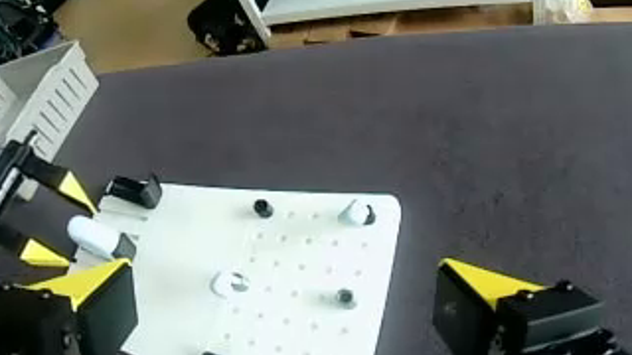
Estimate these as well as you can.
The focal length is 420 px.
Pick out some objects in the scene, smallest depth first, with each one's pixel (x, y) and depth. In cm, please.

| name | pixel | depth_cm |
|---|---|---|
| white plastic peg | [230, 283] | 27.7 |
| white plastic peg | [358, 213] | 28.4 |
| white plastic peg | [97, 239] | 30.2 |

